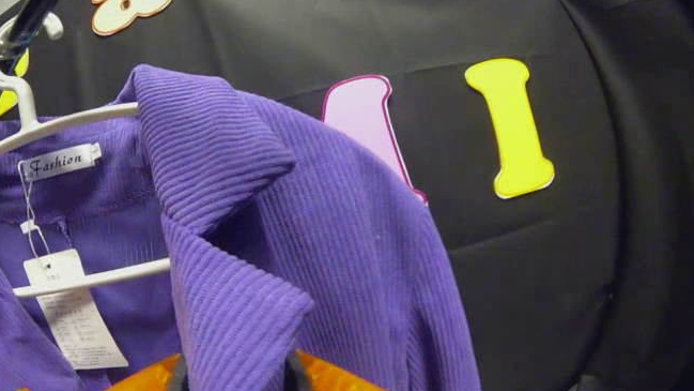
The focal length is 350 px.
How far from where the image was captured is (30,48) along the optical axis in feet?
1.631

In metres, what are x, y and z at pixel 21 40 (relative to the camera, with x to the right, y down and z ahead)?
(-0.160, -0.100, 0.100)

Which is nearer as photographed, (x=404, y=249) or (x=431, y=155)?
(x=404, y=249)

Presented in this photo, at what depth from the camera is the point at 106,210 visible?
0.141 metres

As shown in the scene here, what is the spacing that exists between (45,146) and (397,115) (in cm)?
56.5

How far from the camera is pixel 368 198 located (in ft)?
0.477

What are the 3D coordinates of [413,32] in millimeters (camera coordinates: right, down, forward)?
(158, -351, 602)

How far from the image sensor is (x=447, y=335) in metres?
0.146

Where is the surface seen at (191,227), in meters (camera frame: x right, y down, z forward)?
(-0.048, 0.012, 0.097)

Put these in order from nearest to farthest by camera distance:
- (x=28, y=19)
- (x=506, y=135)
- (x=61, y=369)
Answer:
(x=28, y=19), (x=61, y=369), (x=506, y=135)

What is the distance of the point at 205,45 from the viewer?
557mm

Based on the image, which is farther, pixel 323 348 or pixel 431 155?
pixel 431 155

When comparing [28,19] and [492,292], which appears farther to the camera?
[492,292]

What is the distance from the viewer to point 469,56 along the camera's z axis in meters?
0.614

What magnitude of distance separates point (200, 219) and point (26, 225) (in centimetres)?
12.1

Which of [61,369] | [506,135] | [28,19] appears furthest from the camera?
[506,135]

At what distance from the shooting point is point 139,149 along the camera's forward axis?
0.143 metres

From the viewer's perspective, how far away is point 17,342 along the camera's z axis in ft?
0.321

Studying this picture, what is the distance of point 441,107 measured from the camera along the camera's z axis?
0.620 m

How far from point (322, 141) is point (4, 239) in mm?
179

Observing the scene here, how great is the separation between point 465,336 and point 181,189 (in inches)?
5.84

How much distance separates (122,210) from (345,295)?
118mm

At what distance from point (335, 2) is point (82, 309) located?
0.685 m
